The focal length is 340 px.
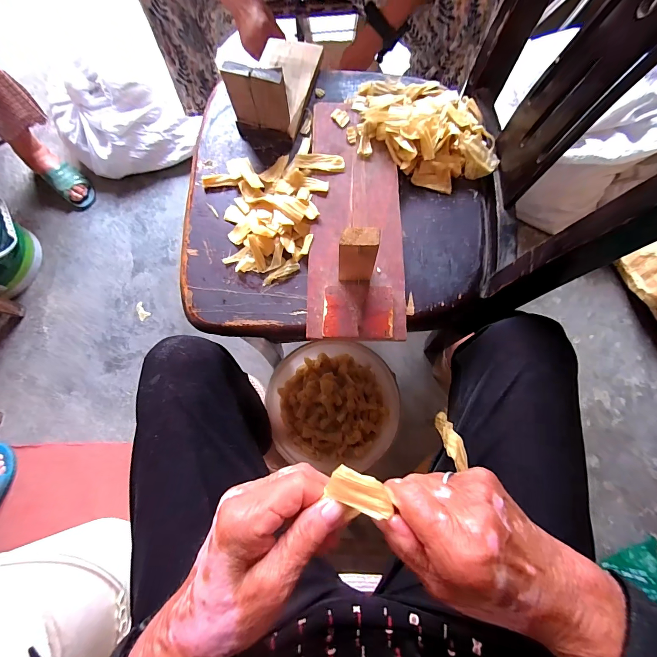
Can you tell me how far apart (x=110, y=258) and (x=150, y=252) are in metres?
0.104

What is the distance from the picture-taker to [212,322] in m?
0.425

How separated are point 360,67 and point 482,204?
1.414 feet

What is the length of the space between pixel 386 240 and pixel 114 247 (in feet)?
2.710

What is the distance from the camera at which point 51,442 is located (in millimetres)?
808

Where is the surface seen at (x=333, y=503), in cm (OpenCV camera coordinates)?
(0.3, 10.9, 21.1)

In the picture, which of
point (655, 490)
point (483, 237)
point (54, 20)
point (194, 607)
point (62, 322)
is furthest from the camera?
point (54, 20)

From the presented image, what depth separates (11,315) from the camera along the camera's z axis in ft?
2.874

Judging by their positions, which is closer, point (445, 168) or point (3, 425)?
point (445, 168)

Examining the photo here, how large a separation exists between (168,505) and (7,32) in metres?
1.890

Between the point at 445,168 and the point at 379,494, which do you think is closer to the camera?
the point at 379,494

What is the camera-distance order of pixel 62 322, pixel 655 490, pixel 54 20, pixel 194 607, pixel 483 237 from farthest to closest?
pixel 54 20
pixel 62 322
pixel 655 490
pixel 483 237
pixel 194 607

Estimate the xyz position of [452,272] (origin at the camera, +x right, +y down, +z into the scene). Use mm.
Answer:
(156, -70, 427)

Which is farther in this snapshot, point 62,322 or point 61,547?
point 62,322

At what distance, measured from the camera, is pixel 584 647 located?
184mm

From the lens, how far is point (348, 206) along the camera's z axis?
1.457ft

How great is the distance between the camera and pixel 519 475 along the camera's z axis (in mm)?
325

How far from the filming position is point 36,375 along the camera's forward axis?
835mm

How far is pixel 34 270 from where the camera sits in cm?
90.3

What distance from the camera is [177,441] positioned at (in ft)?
1.119

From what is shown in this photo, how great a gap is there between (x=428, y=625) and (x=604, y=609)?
156 millimetres

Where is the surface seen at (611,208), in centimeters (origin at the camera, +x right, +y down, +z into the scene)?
(21.7, -9.1, 26.0)
